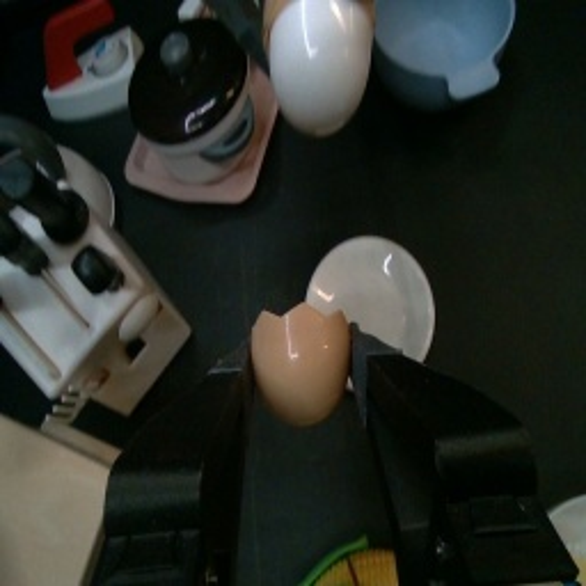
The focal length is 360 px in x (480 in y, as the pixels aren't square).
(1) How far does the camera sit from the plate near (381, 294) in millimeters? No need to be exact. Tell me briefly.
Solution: About 290 mm from the camera.
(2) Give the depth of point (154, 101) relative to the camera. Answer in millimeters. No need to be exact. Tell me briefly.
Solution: Depth: 308 mm.
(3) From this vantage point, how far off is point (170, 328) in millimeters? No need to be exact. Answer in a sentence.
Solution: Point (170, 328) sits about 279 mm away.
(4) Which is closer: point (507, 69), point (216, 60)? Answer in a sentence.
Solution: It looks like point (216, 60) is nearer.
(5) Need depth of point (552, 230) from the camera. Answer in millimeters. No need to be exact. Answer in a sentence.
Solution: It's about 289 mm away.
